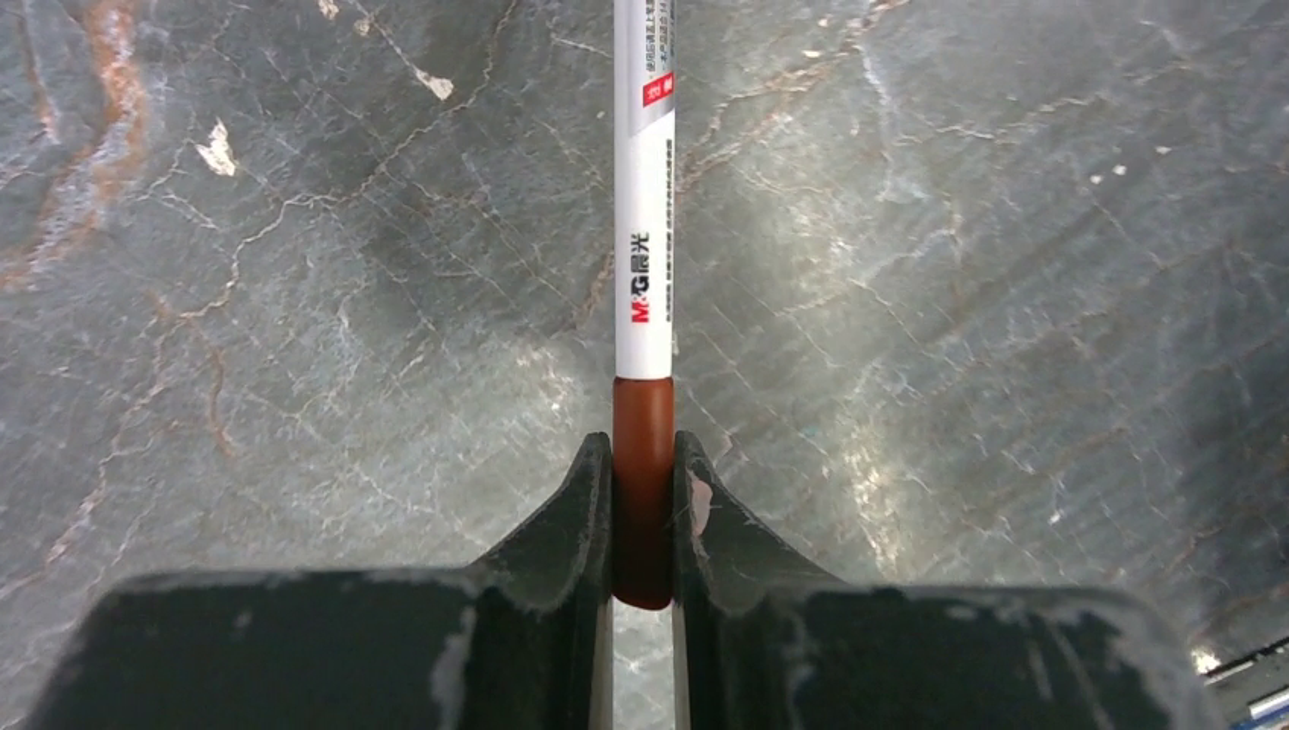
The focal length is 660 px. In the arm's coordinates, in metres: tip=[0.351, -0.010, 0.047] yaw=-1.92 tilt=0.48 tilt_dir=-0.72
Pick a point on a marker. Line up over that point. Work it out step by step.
Marker: pixel (642, 460)
Where the gripper would land: (622, 378)
Error right in the picture ≈ -0.006 m (as if seen from straight overhead; perspective puts the point's pixel right of the landing spot)
Error up in the picture ≈ 0.017 m (as if seen from straight overhead; perspective puts the point's pixel below the landing spot)
Picture right, in the arm's axes = (cos(yaw), sin(yaw)) = (cos(-1.92), sin(-1.92)) = (-0.342, -0.940)
Picture up, in the arm's axes = (-sin(yaw), cos(yaw)) = (0.940, -0.342)
Move = error right × picture right + error up × picture up = -0.006 × (-0.342, -0.940) + 0.017 × (0.940, -0.342) = (0.018, 0.000) m
New position = tip + move = (0.351, -0.010) + (0.018, 0.000) = (0.369, -0.010) m
Length of the move = √(0.018² + 0.000²) = 0.018 m
Lined up already (within 0.02 m)? 0.018 < 0.02, so yes
